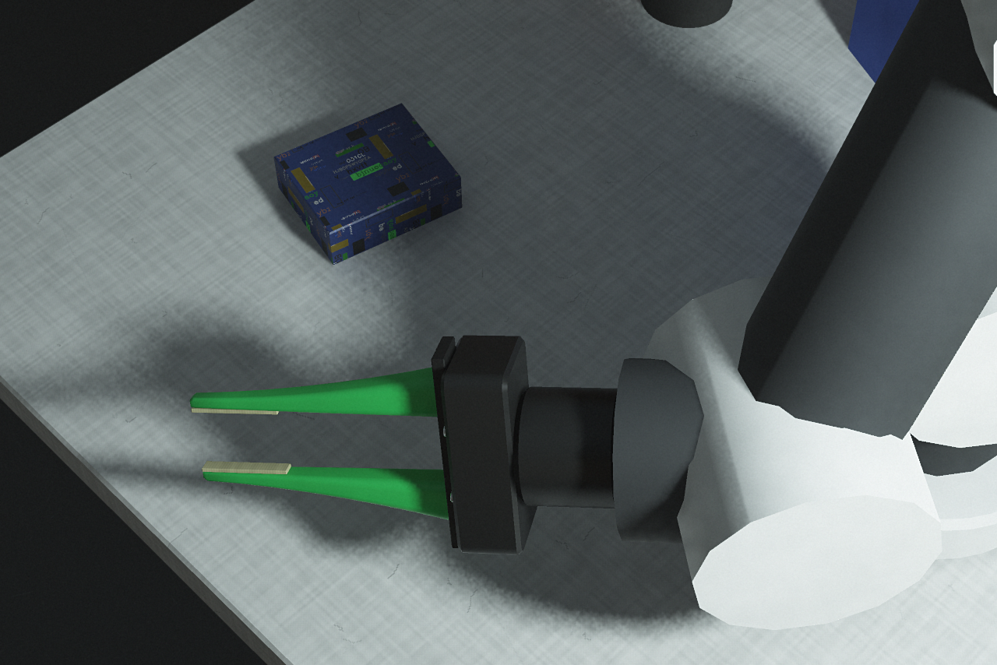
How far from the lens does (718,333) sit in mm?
745

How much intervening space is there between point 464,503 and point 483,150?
0.329 meters

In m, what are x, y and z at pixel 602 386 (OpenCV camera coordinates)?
(0.056, 0.029, 0.939)

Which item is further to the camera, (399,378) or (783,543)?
(399,378)

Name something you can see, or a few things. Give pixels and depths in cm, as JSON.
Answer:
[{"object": "box", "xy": [368, 183], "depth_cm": 99.5}]

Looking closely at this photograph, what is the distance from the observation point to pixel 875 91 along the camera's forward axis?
682 mm

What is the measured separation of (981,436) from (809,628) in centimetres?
12.8

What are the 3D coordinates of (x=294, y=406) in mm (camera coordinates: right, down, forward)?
(-93, 33, 791)

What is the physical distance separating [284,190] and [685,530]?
1.285 ft

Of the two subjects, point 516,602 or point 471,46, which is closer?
point 516,602

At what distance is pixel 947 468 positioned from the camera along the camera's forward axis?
0.854 meters

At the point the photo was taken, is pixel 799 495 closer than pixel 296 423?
Yes

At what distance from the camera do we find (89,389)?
94.2 cm

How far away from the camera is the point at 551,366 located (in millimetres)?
947

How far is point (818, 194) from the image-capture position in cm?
70.7

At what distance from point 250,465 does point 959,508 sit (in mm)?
342

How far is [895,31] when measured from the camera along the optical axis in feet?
3.396

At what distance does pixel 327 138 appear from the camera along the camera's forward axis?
1.017 metres
